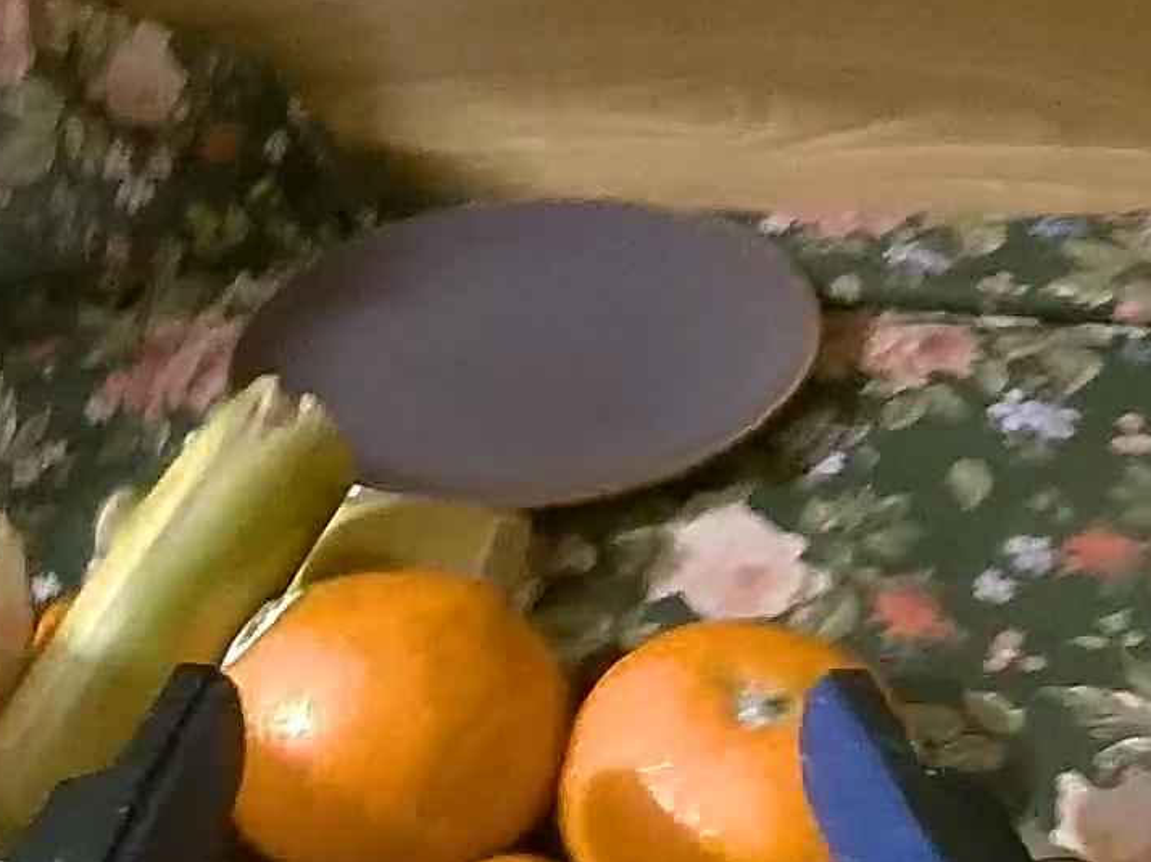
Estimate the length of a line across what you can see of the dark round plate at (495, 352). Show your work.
True size ≈ 18.8 cm
Edge pixels: (236, 355), (813, 355)
Apparent size = 813 - 236 = 577 px
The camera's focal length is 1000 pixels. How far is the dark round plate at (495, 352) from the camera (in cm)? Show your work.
Distance from the camera = focal length × true size / apparent size = 1000 × 18.8 / 577 = 32.6 cm
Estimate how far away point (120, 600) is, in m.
0.178
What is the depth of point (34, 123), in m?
0.360
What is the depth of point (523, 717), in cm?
16.2
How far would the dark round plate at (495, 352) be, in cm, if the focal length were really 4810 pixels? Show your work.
Distance from the camera = focal length × true size / apparent size = 4810 × 18.8 / 577 = 156.7 cm
